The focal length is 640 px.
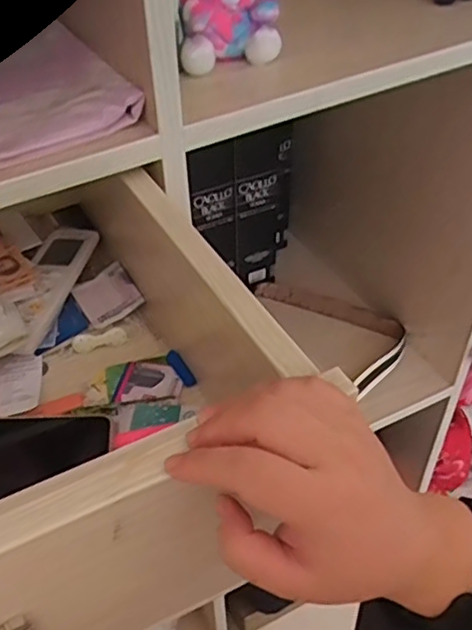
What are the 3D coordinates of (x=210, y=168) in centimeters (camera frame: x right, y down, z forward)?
(-3.8, -21.0, 94.0)

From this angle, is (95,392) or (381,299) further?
(381,299)

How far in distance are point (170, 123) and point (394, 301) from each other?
65.9 cm

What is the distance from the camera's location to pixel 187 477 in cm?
27.7

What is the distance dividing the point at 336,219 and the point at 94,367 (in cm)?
67.0

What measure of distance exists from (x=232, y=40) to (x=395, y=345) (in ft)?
2.02

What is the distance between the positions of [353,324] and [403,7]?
1.752 feet

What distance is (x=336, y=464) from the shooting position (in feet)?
0.92

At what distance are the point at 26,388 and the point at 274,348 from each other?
0.843 ft

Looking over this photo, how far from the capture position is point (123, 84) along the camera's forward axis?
1.609ft

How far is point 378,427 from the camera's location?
106.3 centimetres

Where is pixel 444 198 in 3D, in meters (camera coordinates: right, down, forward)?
(0.276, -0.153, 0.886)

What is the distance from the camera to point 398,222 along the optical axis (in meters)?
0.99

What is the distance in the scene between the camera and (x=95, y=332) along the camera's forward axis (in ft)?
1.81

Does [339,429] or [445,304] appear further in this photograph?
[445,304]

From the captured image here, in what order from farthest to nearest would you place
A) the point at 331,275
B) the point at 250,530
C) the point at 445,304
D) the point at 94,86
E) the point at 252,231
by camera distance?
the point at 331,275 > the point at 252,231 > the point at 445,304 > the point at 94,86 > the point at 250,530

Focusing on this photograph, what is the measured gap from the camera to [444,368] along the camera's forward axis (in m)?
0.97

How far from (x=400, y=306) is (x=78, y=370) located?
25.08 inches

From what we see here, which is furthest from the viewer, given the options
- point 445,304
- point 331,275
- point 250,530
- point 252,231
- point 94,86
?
point 331,275

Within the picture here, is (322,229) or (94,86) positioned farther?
(322,229)

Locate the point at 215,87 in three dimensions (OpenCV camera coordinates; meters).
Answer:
(-0.018, -0.190, 0.553)

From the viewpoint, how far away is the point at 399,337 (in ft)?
3.38

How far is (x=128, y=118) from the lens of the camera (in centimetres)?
47.6
